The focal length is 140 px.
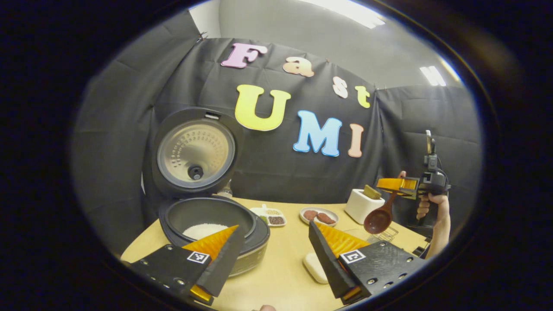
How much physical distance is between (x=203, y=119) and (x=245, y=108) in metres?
0.554

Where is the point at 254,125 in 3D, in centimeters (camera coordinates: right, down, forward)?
(-13.6, -21.8, 79.9)

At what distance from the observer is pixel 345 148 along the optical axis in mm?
983

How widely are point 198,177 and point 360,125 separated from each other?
1.221 m

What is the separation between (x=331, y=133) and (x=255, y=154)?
1.834 ft

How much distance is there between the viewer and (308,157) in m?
0.912

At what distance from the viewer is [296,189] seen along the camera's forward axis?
0.919 metres

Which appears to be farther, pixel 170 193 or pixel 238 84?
pixel 238 84

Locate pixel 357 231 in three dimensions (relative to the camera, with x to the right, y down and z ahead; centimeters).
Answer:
(37.5, 39.5, 46.8)

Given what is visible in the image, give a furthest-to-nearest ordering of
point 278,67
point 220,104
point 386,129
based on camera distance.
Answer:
point 386,129, point 278,67, point 220,104

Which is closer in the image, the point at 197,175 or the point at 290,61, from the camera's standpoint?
the point at 197,175

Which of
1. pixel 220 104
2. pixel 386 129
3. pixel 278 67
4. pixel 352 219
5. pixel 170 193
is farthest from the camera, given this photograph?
pixel 386 129

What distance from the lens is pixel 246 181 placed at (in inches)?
32.31

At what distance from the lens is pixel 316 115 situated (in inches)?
35.68

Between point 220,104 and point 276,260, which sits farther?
point 220,104

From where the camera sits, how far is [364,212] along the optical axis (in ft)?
1.806

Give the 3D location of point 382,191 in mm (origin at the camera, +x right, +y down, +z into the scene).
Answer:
(773, 288, 762)

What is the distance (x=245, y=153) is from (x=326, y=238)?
29.45 inches

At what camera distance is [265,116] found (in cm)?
82.4

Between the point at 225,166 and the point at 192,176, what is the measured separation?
11.4cm

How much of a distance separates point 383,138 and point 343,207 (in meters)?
0.872

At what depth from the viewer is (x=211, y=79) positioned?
0.678m

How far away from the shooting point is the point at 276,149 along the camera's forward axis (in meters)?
0.854
